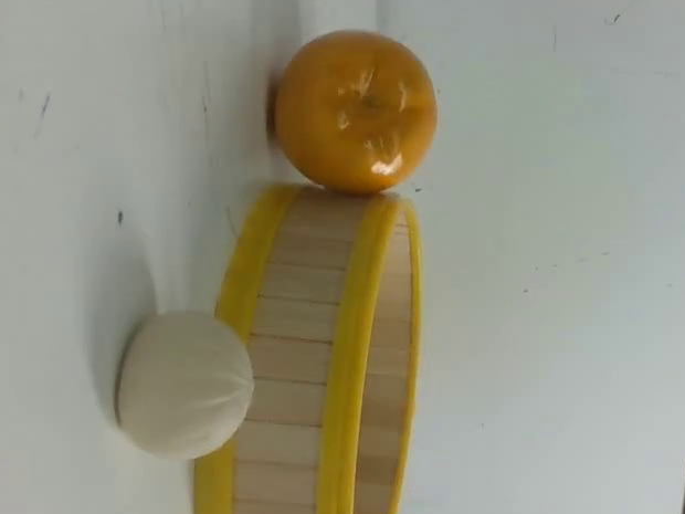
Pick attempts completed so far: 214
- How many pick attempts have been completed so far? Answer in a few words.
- 214 pick attempts
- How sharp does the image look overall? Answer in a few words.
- Slightly soft and blurry
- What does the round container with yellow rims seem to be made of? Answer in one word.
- Wood
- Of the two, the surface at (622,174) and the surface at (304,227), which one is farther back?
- Comparing how far the surface at (622,174) and the surface at (304,227) are from the camera, the farther is the surface at (622,174).
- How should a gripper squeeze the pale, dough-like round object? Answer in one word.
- Gently
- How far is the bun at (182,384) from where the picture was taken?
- The bun at (182,384) lies at roughly 346 mm from the camera.
